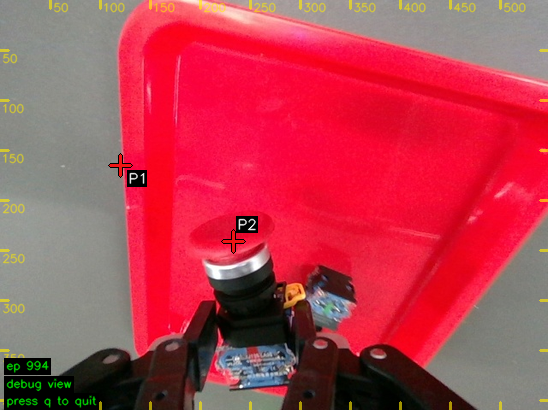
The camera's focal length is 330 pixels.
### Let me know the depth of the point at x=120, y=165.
It's about 9.6 inches away.

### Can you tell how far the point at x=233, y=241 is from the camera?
It's about 5.3 inches away.

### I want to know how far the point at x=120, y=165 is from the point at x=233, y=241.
I'd say 6.0 inches.

